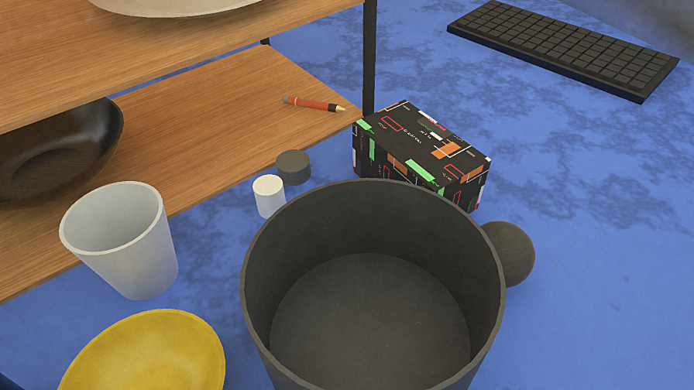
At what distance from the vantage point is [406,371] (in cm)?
33.3

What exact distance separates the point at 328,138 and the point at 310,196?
20.6 centimetres

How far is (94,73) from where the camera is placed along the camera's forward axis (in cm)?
35.4

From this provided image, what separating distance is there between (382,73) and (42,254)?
46.0cm

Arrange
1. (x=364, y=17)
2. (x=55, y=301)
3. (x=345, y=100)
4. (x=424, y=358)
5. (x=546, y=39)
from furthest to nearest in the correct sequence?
(x=546, y=39)
(x=345, y=100)
(x=364, y=17)
(x=55, y=301)
(x=424, y=358)

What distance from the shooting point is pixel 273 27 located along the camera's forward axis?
1.325 ft

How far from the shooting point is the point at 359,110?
0.56 m

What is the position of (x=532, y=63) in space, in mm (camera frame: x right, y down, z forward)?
(268, -189, 640)

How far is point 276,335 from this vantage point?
355 mm

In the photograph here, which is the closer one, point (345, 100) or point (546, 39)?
point (345, 100)

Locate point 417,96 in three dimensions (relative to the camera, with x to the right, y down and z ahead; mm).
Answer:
(93, -132, 591)

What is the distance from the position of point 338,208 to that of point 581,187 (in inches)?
10.83

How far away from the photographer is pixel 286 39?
711 mm

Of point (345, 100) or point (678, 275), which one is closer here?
point (678, 275)

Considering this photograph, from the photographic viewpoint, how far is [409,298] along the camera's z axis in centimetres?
37.6

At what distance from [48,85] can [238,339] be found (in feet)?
0.81

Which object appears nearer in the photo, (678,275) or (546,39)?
(678,275)

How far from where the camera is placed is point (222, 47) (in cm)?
38.0

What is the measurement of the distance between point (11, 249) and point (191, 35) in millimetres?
265

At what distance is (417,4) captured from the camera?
31.17 inches

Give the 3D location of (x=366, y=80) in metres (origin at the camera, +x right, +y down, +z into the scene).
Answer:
(0.023, -0.133, 0.513)

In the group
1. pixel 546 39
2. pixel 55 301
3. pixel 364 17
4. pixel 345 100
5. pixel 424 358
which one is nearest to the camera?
pixel 424 358

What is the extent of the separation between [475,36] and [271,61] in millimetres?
314
